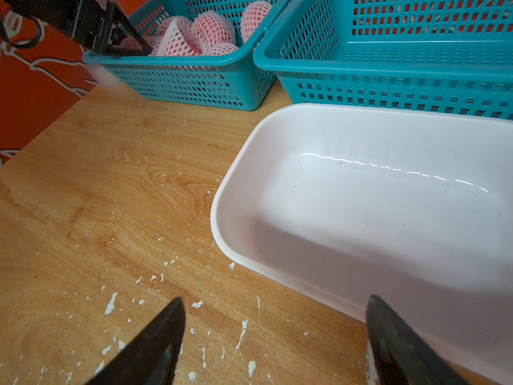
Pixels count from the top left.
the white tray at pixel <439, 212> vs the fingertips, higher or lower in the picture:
higher
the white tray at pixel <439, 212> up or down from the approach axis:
down
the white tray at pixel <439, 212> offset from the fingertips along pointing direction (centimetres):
11.0
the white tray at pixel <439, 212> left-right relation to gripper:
right
